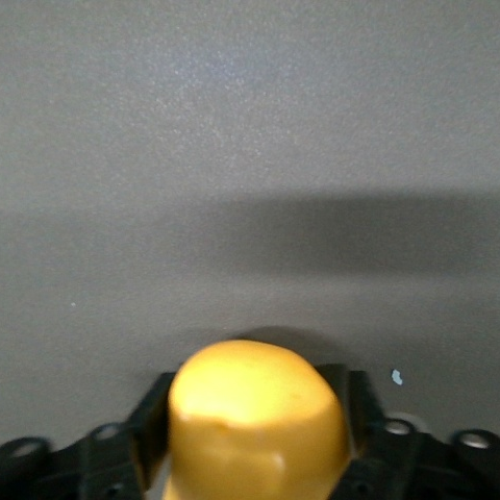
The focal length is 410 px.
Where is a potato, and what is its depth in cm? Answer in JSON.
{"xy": [256, 417], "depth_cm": 11.6}
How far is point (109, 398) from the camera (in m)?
0.165
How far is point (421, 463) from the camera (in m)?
0.103
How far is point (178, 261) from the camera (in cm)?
15.1
